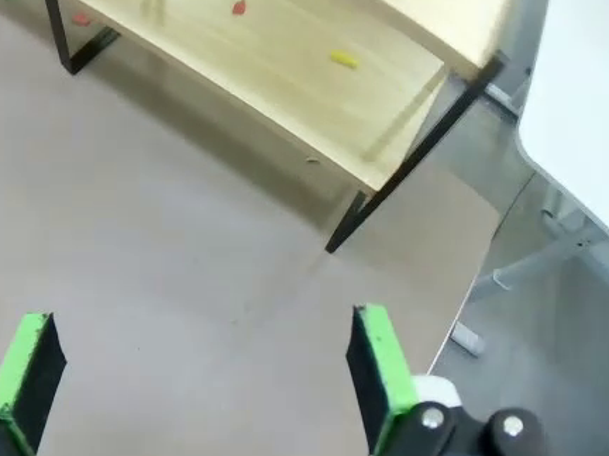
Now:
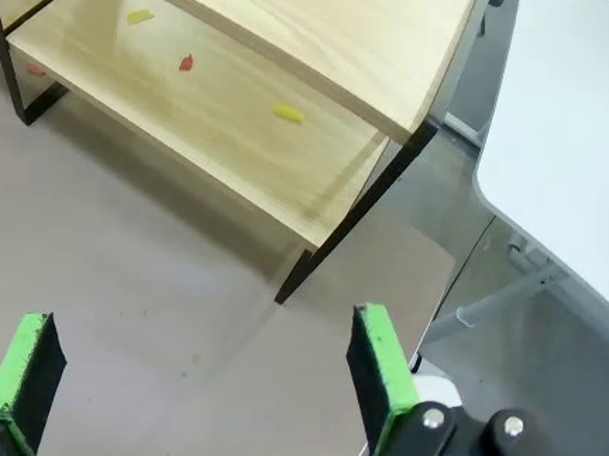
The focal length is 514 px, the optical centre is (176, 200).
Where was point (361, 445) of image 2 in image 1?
hidden
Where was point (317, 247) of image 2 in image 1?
[376, 190]
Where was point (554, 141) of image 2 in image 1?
[593, 103]
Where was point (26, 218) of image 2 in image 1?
[73, 166]
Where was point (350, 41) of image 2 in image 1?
out of view
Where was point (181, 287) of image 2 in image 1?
[232, 235]
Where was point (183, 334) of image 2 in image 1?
[235, 282]
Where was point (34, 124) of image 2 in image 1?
[79, 74]
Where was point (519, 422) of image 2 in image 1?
on the gripper
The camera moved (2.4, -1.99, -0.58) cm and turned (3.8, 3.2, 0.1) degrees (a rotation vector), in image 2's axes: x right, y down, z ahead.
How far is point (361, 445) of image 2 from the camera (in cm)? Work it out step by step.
In image 1: hidden, so can't triangulate
Estimated depth ≈ 47.2 cm
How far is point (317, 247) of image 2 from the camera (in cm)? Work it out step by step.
In image 1: (376, 190)
Lens distortion: too large to triangulate
Estimated depth ≈ 41.1 cm
